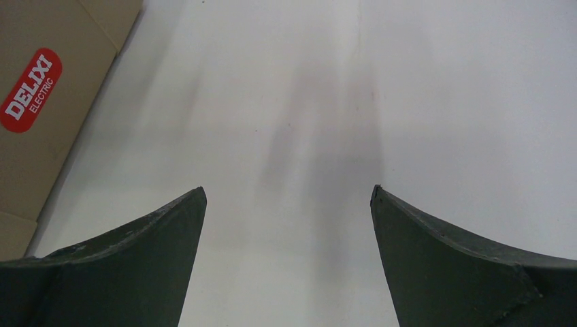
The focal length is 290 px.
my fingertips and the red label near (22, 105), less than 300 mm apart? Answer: yes
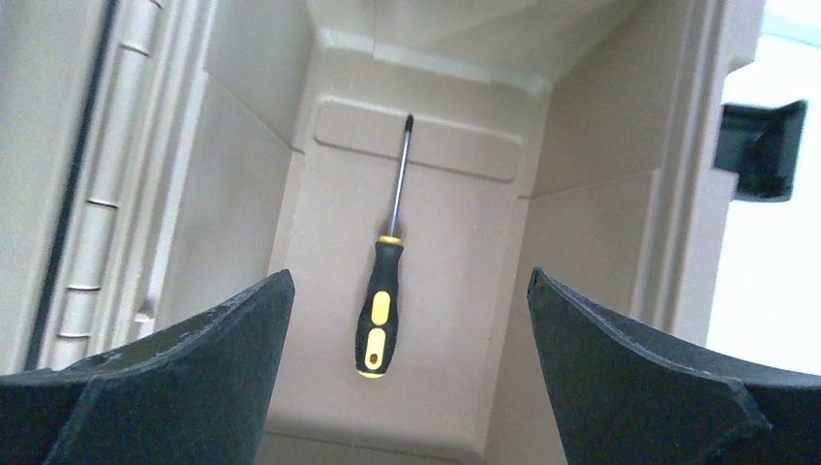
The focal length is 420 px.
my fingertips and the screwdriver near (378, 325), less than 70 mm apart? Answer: no
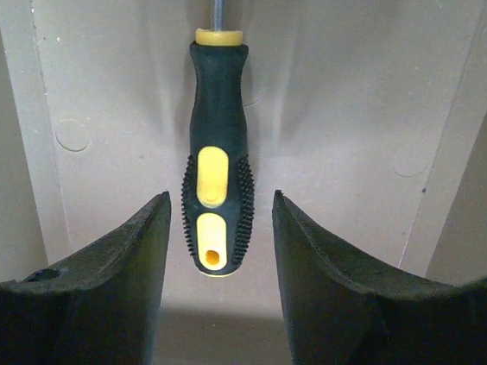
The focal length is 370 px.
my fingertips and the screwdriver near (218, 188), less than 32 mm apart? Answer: yes
